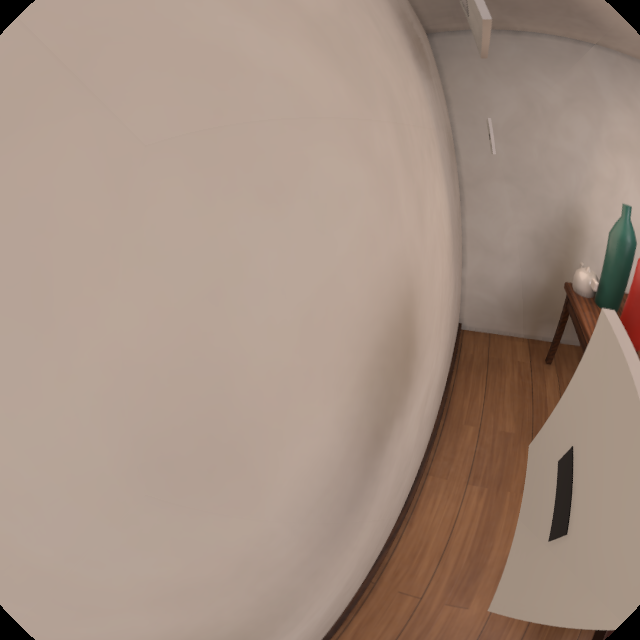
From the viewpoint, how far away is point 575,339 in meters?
1.62

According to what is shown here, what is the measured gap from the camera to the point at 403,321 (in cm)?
38.1

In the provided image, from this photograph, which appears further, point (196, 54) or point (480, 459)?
point (480, 459)

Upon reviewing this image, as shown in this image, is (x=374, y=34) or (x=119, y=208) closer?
(x=119, y=208)

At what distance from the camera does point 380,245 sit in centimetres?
26.7

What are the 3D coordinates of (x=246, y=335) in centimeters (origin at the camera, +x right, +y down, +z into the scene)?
(-3.7, 0.8, 12.8)

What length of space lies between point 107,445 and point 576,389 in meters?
0.33

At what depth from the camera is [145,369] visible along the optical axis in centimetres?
8.3

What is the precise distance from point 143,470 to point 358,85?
353 mm

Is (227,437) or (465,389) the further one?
(465,389)

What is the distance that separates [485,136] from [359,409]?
6.867ft

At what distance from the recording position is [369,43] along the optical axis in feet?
0.67

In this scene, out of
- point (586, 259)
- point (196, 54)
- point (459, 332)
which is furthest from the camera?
point (459, 332)

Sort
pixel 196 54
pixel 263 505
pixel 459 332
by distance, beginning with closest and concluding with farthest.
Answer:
pixel 196 54 → pixel 263 505 → pixel 459 332

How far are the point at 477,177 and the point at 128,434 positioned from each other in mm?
2213

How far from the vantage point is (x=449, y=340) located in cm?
138.0

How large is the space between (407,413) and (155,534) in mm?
547

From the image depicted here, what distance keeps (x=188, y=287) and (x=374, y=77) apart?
347mm

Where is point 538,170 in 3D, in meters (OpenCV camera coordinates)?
(1.596, -1.092, 1.175)

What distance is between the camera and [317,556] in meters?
0.25

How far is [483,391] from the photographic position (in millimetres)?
1702

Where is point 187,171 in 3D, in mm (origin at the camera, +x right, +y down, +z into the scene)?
(-55, -62, 85)

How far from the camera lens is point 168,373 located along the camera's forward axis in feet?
0.30
